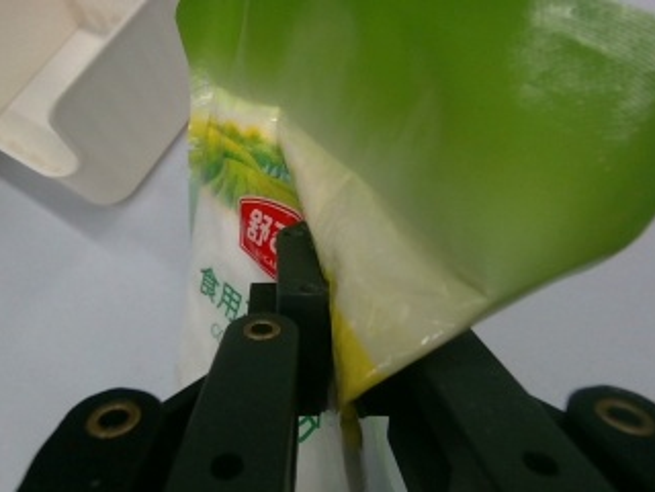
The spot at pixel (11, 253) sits 28.1 centimetres from the camera.
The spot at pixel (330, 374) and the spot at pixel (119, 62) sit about 20.7 centimetres from each other.
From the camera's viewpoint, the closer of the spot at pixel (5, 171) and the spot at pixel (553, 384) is the spot at pixel (553, 384).
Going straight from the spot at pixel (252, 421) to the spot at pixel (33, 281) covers 27.8 centimetres.
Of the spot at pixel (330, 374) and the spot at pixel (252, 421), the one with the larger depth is the spot at pixel (330, 374).
